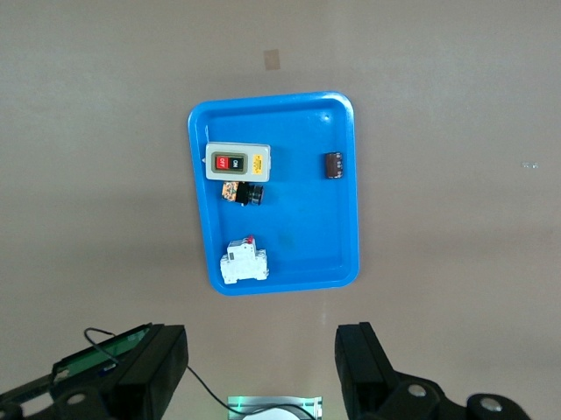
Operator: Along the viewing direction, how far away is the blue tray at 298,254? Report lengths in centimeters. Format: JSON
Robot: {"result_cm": 61.8}
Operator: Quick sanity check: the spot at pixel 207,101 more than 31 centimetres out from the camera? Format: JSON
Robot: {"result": true}
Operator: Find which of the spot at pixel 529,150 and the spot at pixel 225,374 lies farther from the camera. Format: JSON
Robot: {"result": "spot at pixel 225,374"}
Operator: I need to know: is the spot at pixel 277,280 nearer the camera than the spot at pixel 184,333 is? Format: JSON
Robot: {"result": false}
